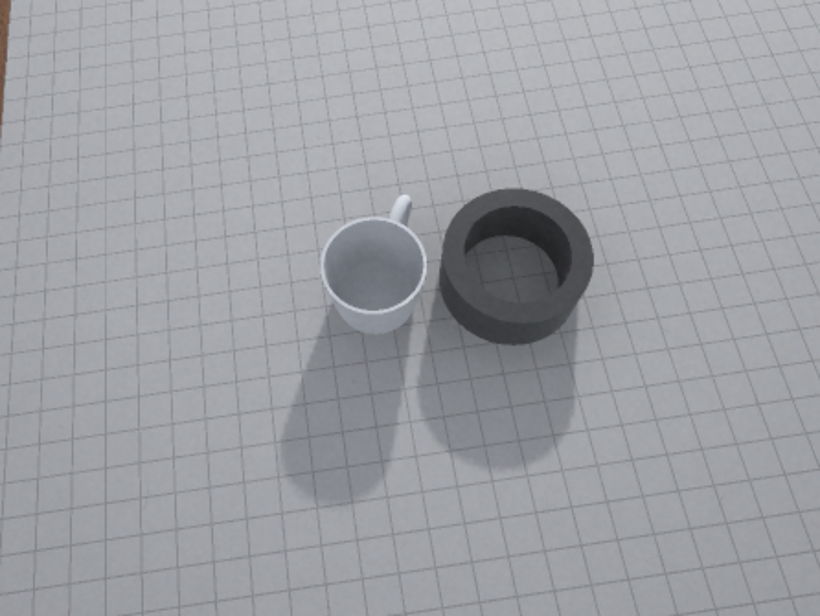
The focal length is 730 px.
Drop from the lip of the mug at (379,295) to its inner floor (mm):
57
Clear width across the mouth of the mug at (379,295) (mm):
69
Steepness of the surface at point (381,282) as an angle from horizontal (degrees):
0
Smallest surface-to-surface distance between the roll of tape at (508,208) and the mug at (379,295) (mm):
14
